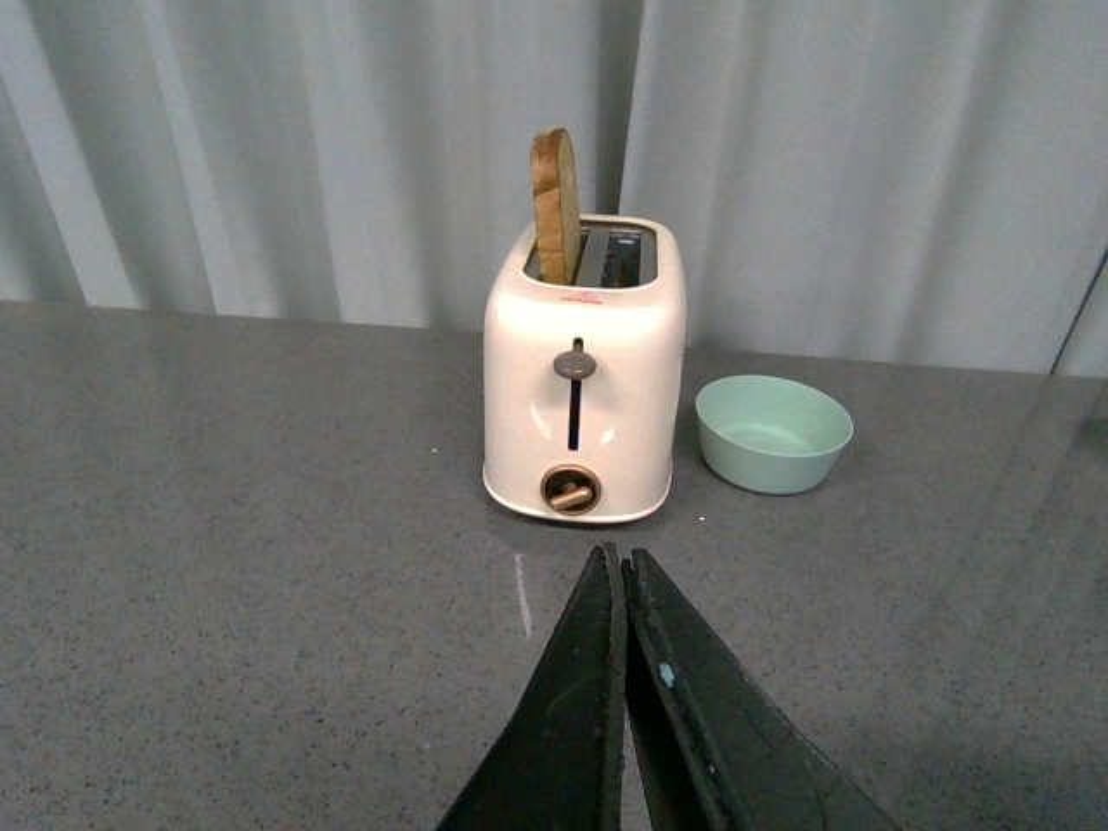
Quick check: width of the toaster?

12.2 centimeters

